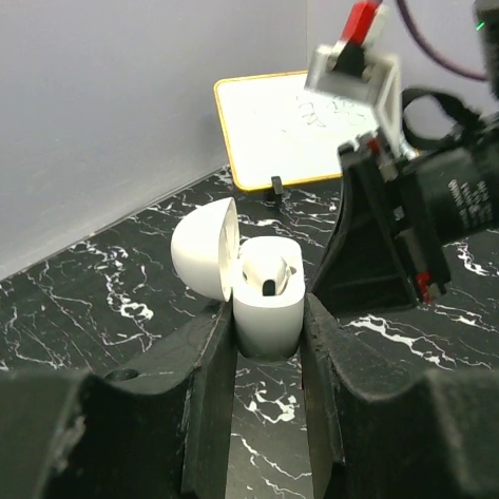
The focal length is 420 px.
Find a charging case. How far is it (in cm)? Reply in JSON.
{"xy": [208, 253], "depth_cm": 11.1}
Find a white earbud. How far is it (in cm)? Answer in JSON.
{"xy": [266, 273], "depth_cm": 12.6}
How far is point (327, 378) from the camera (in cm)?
7.5
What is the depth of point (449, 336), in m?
0.399
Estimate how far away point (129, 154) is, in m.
0.622
